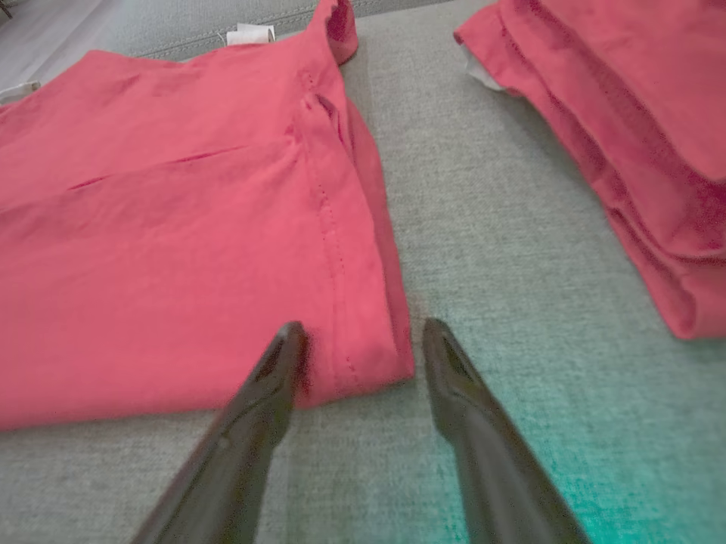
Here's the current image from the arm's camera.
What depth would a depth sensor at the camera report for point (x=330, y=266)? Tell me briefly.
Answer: It's 4.3 in away.
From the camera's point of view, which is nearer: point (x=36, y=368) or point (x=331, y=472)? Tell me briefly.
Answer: Point (x=331, y=472) is nearer.
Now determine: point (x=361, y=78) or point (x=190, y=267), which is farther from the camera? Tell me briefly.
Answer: Point (x=361, y=78) is further away.
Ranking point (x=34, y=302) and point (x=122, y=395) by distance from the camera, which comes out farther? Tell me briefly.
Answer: I'd go with point (x=34, y=302).
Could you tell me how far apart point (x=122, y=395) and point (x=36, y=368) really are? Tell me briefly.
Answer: Approximately 1.4 in.
